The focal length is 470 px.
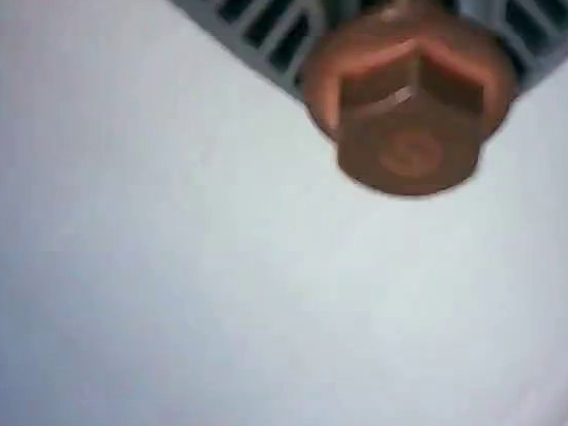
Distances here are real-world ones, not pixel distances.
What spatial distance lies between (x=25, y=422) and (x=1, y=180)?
185mm

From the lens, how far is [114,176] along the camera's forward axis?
32.7 cm

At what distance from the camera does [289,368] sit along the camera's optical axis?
300 millimetres

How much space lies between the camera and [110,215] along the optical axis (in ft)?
1.078

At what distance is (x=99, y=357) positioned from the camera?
1.102 feet

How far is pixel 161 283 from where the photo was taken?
320mm

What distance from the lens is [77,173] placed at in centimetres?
33.5

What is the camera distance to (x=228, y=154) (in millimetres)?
303

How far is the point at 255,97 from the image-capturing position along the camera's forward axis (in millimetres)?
295

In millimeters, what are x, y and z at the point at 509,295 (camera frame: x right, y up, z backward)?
(126, -46, -261)

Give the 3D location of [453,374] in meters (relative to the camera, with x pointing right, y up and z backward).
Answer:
(0.099, -0.094, -0.271)

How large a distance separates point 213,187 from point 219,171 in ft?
0.038

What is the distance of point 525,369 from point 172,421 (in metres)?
0.229

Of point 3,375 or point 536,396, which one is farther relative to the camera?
point 3,375

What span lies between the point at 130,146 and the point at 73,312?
12.8 centimetres
